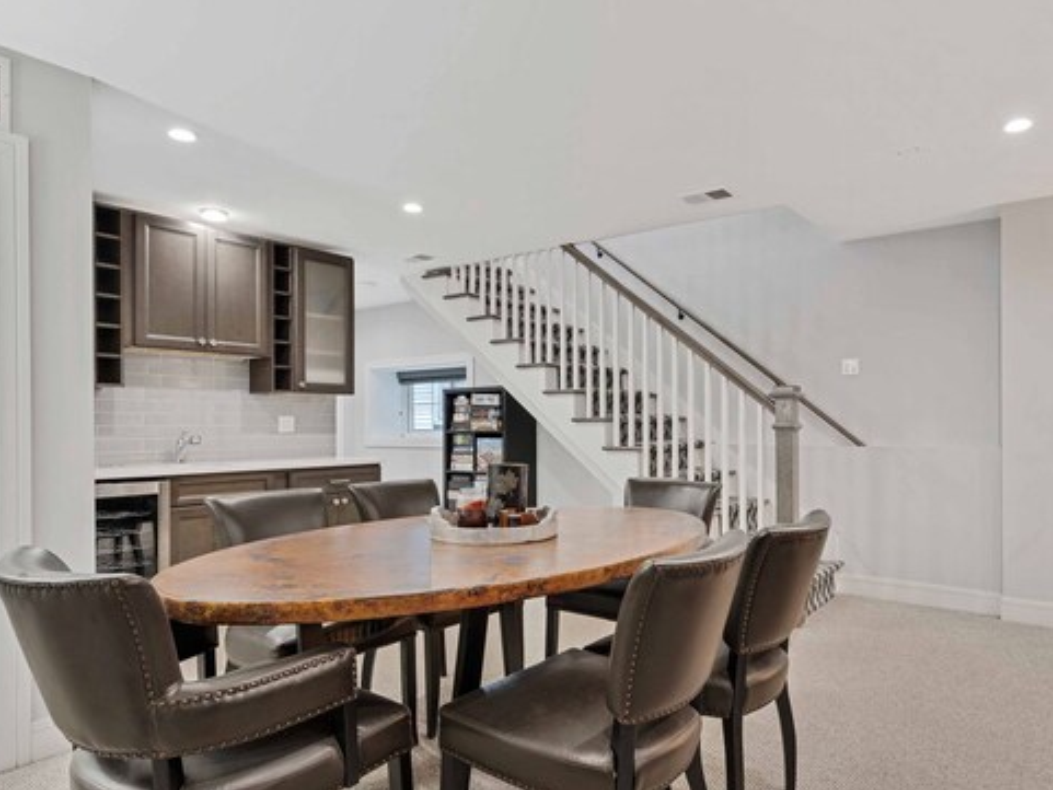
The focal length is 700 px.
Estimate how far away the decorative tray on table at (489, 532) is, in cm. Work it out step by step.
Opposite edges: (428, 527), (558, 526)
Actual size ≈ 38.8 cm
Apparent size = √((558 - 428)² + (527 - 526)²) = 130 px
Depth = focal length × actual size / apparent size = 700 × 38.8 / 130 = 208.9 cm
